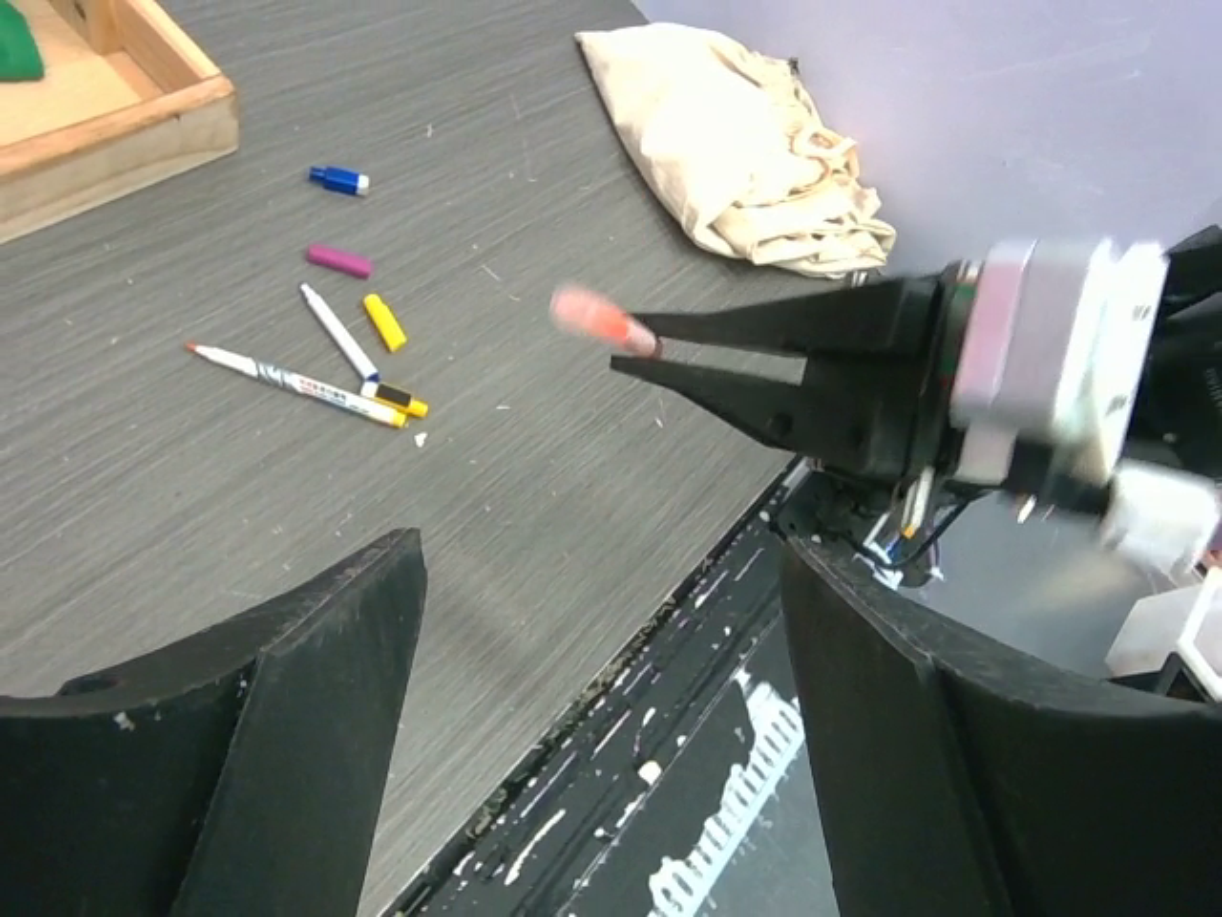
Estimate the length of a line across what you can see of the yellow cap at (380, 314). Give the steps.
True size ≈ 4.1 cm
Endpoints: (370, 295), (399, 347)
Size in pixels = √((399 − 370)² + (347 − 295)²) = 60 px
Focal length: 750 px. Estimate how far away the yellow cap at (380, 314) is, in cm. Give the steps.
Distance from the camera = focal length × true size / size in pixels = 750 × 4.1 / 60 = 51.2 cm
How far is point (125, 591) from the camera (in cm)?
38.8
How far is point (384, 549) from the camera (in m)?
0.131
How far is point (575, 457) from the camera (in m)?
0.538
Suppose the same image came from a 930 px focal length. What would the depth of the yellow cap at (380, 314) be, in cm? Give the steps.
Distance from the camera = focal length × true size / size in pixels = 930 × 4.1 / 60 = 63.5 cm
